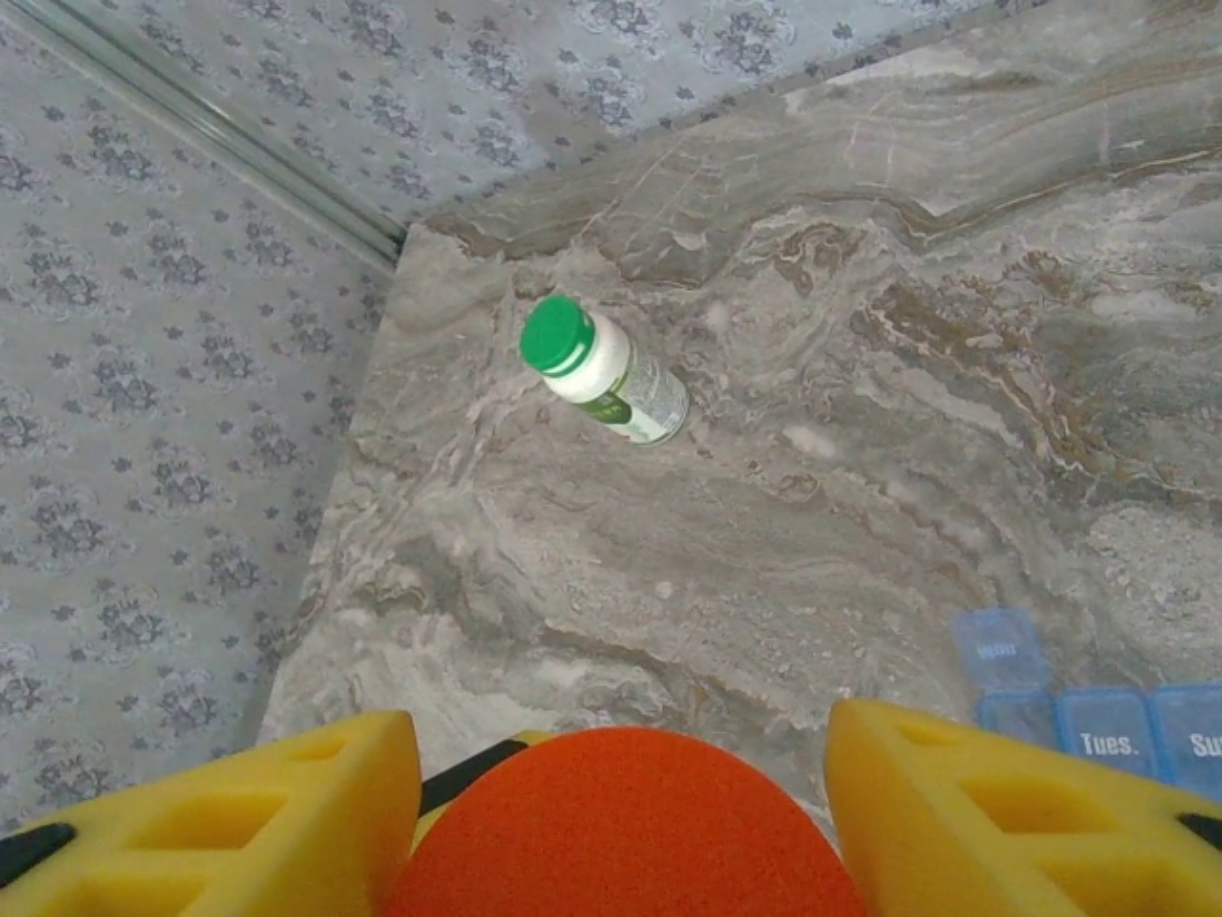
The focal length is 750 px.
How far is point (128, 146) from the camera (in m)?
0.594
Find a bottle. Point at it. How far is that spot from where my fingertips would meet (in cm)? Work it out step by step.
Where the fingertips would meet: at (622, 741), depth: about 9.3 cm
Bottle: at (583, 354), depth: about 38.3 cm
Ahead = object depth - fingertip depth = 38.3 - 9.3 = 29.0 cm
Right of the fingertips: about -1.7 cm
Down from the fingertips: about -8.9 cm
Straight-line distance = sqrt(ahead^2 + right^2 + down^2) = sqrt(29.0^2 + (-1.7)^2 + (-8.9)^2) = 30.4 cm
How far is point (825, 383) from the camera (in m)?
0.405
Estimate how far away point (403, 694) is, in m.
0.511
